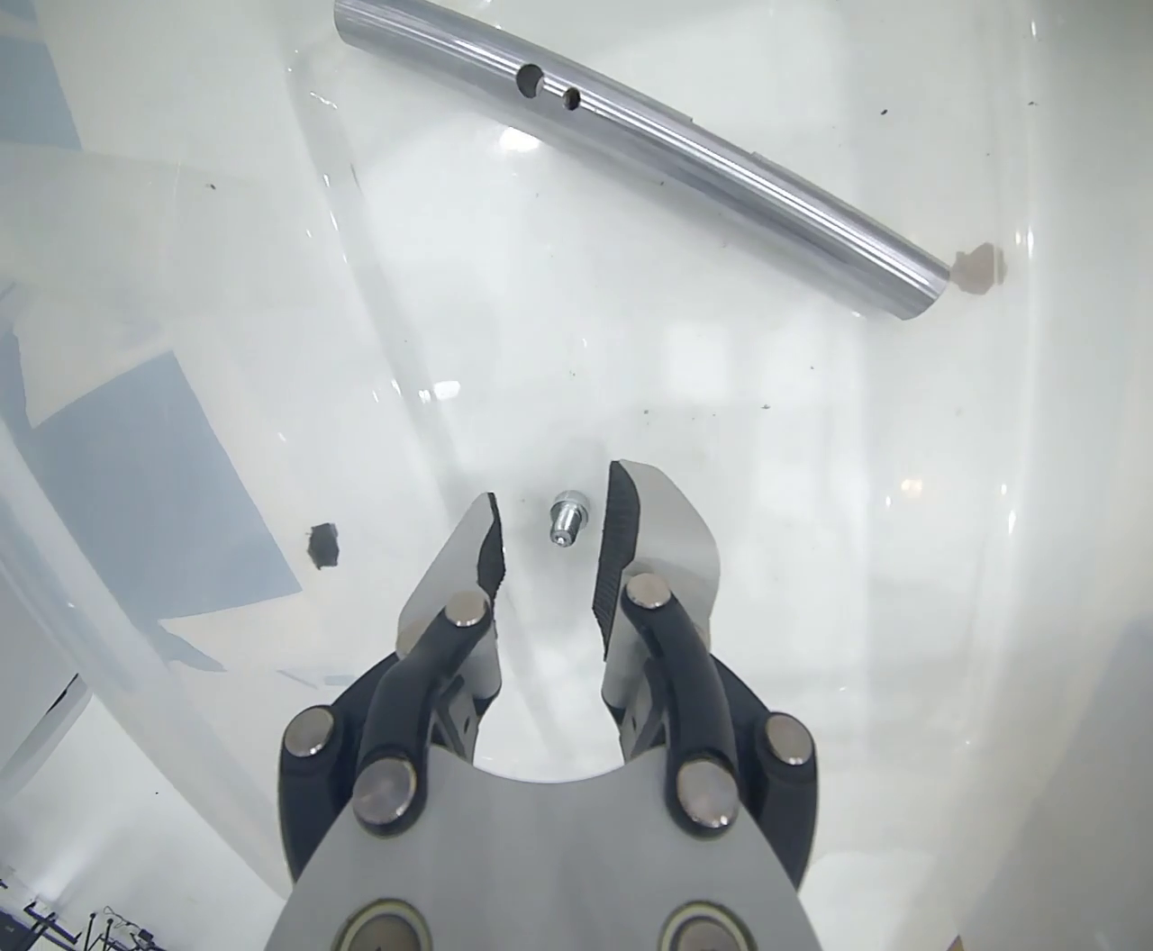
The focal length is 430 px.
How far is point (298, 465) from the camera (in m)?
0.160
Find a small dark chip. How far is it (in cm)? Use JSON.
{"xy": [322, 547], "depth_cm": 17.4}
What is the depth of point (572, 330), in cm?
12.6
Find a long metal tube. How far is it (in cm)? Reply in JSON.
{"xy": [649, 154], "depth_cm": 9.6}
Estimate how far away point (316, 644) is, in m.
0.196
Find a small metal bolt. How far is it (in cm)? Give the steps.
Location: (567, 519)
Edges: (567, 547), (570, 491)
Span in the image = √((570 − 567)² + (547 − 491)²) = 56 px
Physical span ≈ 1.8 cm
Depth = focal length × physical span / span in the image = 430 × 1.8 / 56 = 13.8 cm
